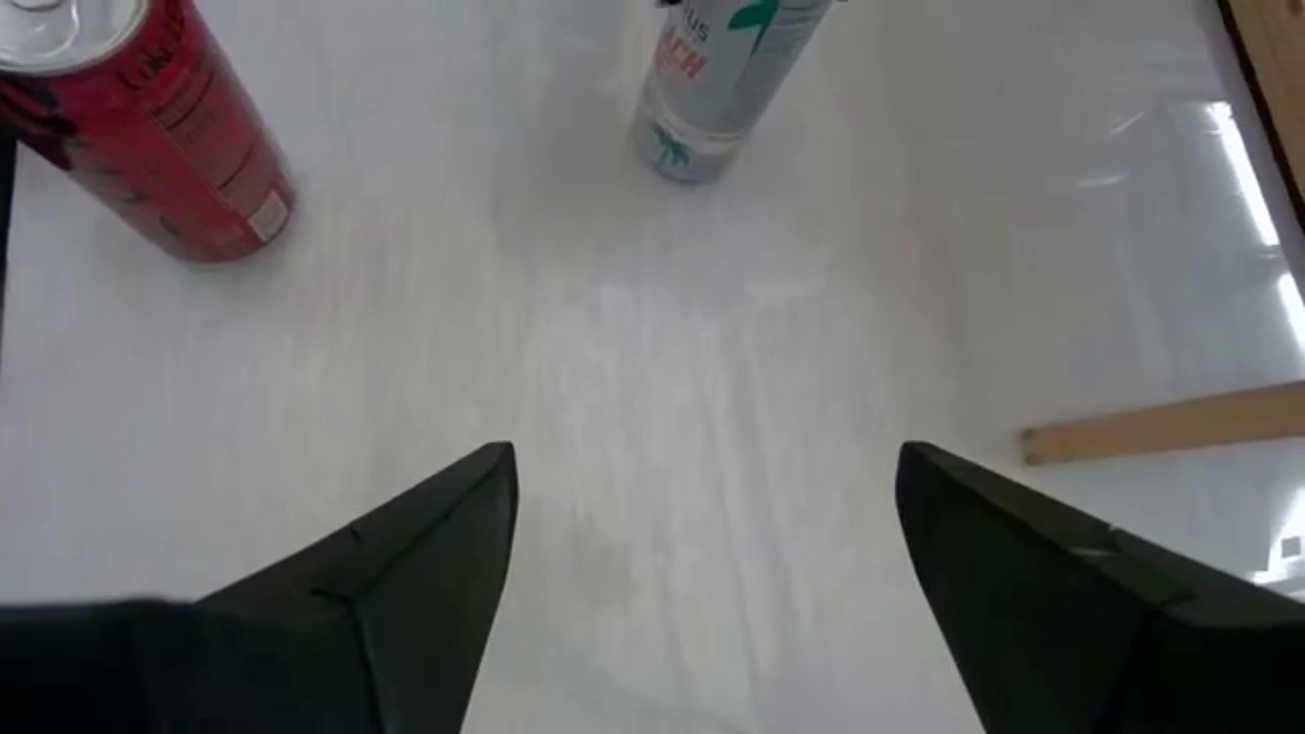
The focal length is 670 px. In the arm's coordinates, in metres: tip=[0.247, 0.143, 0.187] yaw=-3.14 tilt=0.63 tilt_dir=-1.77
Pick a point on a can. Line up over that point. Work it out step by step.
Can: at (125, 100)
Going straight down, the gripper lands at: (613, 516)
Gap right in the picture ≈ -0.153 m
Gap up in the picture ≈ 0.109 m
Picture right, in the arm's axes = (cos(yaw), sin(yaw)) = (cos(-3.14), sin(-3.14)) = (-1.000, -0.002)
Picture up, in the arm's axes = (-sin(yaw), cos(yaw)) = (0.002, -1.000)
Move = gap right × picture right + gap up × picture up = -0.153 × (-1.000, -0.002) + 0.109 × (0.002, -1.000) = (0.153, -0.109) m
Goal = tip + move = (0.247, 0.143) + (0.153, -0.109) = (0.400, 0.034) m
Length of the move = √(0.153² + (-0.109)²) = 0.188 m
Already lined up (within 0.02 m)? 0.188 ≥ 0.02, so no
